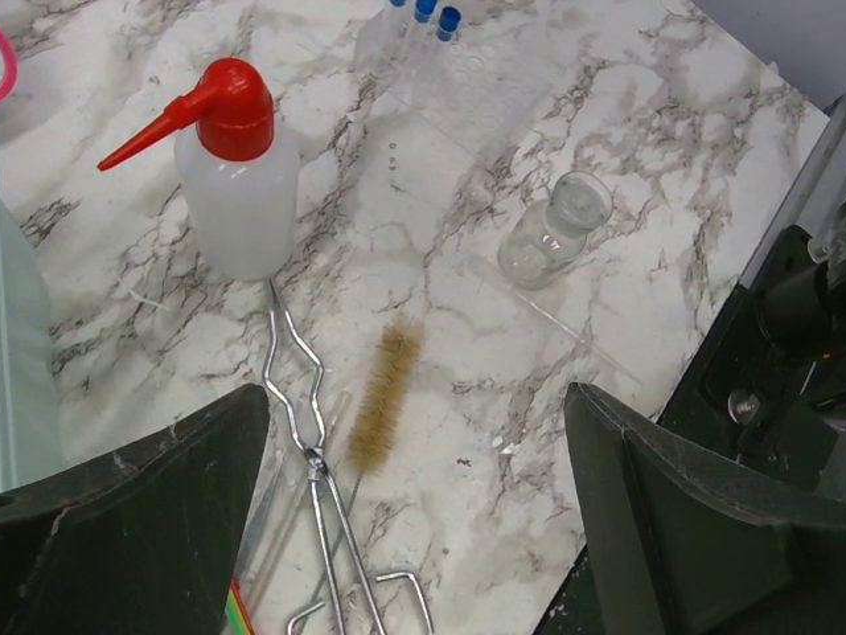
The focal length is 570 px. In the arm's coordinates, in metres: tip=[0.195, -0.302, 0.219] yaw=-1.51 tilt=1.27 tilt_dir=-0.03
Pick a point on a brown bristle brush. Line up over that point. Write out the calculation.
Brown bristle brush: at (401, 343)
Going straight down, the gripper lands at: (339, 485)
Error right in the picture ≈ 0.035 m
Error up in the picture ≈ 0.090 m
Picture right, in the arm's axes = (cos(yaw), sin(yaw)) = (cos(-1.51), sin(-1.51)) = (0.061, -0.998)
Picture up, in the arm's axes = (-sin(yaw), cos(yaw)) = (0.998, 0.061)
Move = error right · picture right + error up · picture up = 0.035 · (0.061, -0.998) + 0.090 · (0.998, 0.061) = (0.092, -0.029) m
Target = tip + move = (0.195, -0.302) + (0.092, -0.029) = (0.287, -0.331) m
Length of the move = √(0.092² + (-0.029)²) = 0.096 m
Lined up to begin with (within 0.02 m)? 0.096 ≥ 0.02, so no
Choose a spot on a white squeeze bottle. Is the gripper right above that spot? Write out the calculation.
White squeeze bottle: at (237, 152)
Going straight down, the gripper lands at: (339, 485)
Error right in the picture ≈ -0.065 m
Error up in the picture ≈ 0.129 m
Picture right, in the arm's axes = (cos(yaw), sin(yaw)) = (cos(-1.51), sin(-1.51)) = (0.061, -0.998)
Picture up, in the arm's axes = (-sin(yaw), cos(yaw)) = (0.998, 0.061)
Move = error right · picture right + error up · picture up = -0.065 · (0.061, -0.998) + 0.129 · (0.998, 0.061) = (0.125, 0.073) m
Target = tip + move = (0.195, -0.302) + (0.125, 0.073) = (0.320, -0.229) m
Length of the move = √(0.125² + 0.073²) = 0.145 m
Lined up (within 0.02 m)? 0.145 ≥ 0.02, so no
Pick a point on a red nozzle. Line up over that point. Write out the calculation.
Red nozzle: at (229, 105)
Going straight down, the gripper lands at: (339, 485)
Error right in the picture ≈ -0.068 m
Error up in the picture ≈ 0.133 m
Picture right, in the arm's axes = (cos(yaw), sin(yaw)) = (cos(-1.51), sin(-1.51)) = (0.061, -0.998)
Picture up, in the arm's axes = (-sin(yaw), cos(yaw)) = (0.998, 0.061)
Move = error right · picture right + error up · picture up = -0.068 · (0.061, -0.998) + 0.133 · (0.998, 0.061) = (0.129, 0.076) m
Target = tip + move = (0.195, -0.302) + (0.129, 0.076) = (0.324, -0.226) m
Length of the move = √(0.129² + 0.076²) = 0.150 m
Lined up to begin with (within 0.02 m)? 0.150 ≥ 0.02, so no
